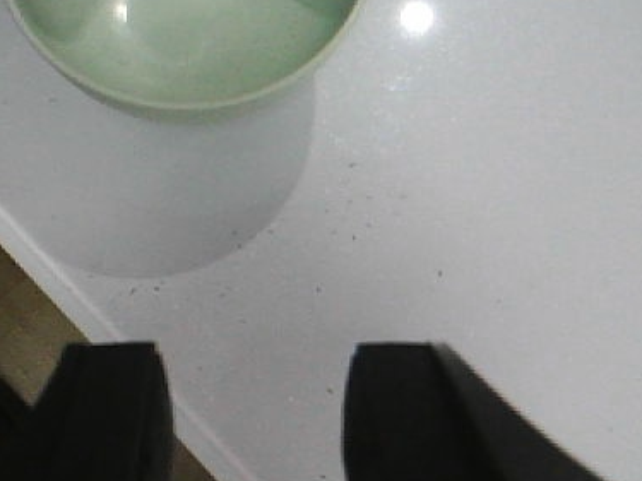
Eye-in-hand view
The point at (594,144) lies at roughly 35.3 cm from the camera.
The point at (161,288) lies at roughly 31.6 cm from the camera.
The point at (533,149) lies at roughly 35.0 cm from the camera.
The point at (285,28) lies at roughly 32.9 cm from the camera.
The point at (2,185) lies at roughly 32.0 cm from the camera.
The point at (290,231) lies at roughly 32.8 cm from the camera.
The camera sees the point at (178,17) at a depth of 33.4 cm.
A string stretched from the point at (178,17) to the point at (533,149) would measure 15.3 cm.
